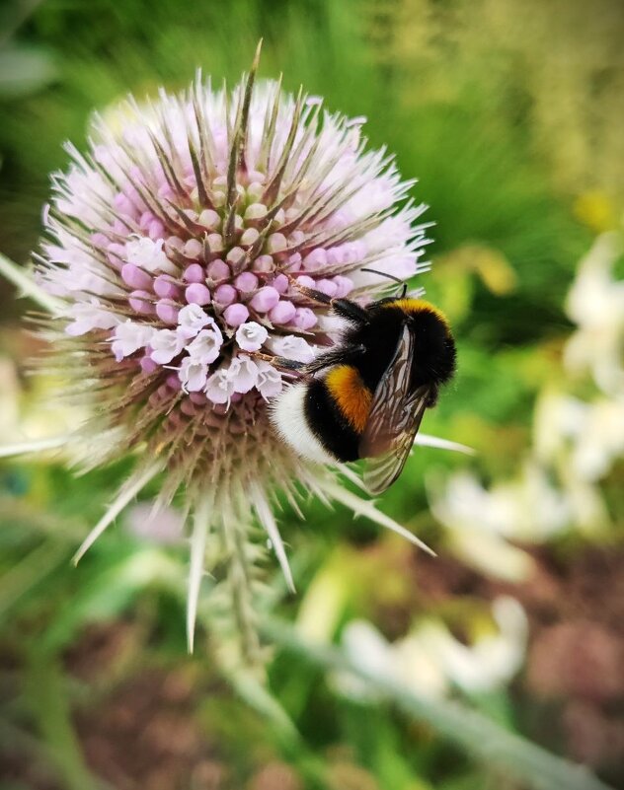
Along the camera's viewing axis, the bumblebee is 0.087 metres out.
